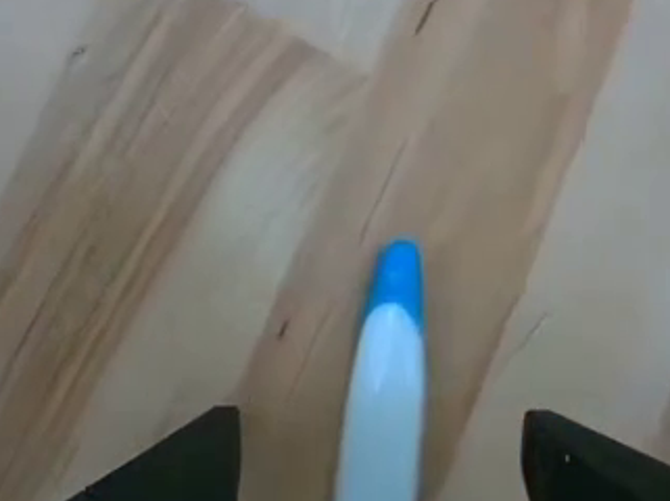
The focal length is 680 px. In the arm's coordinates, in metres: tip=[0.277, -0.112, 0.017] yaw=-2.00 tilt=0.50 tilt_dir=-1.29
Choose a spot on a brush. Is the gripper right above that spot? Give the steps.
Brush: pixel (383, 416)
Where the gripper would land: (368, 429)
Gap right in the picture ≈ 0.004 m
Gap up in the picture ≈ 0.002 m
Picture right, in the arm's axes = (cos(yaw), sin(yaw)) = (cos(-2.00), sin(-2.00)) = (-0.416, -0.909)
Picture up, in the arm's axes = (-sin(yaw), cos(yaw)) = (0.909, -0.416)
Move = gap right × picture right + gap up × picture up = 0.004 × (-0.416, -0.909) + 0.002 × (0.909, -0.416) = (0.000, -0.004) m
New position = tip + move = (0.277, -0.112) + (0.000, -0.004) = (0.277, -0.116) m
Distance to move = √(0.000² + (-0.004)²) = 0.004 m
Lined up (within 0.02 m)? 0.004 < 0.02, so yes
